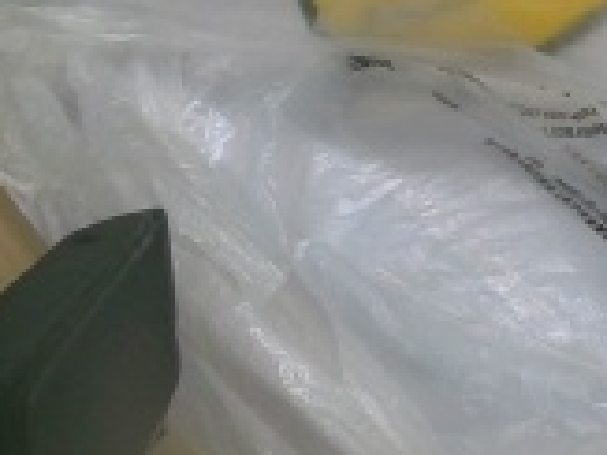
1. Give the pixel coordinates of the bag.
(x=523, y=315)
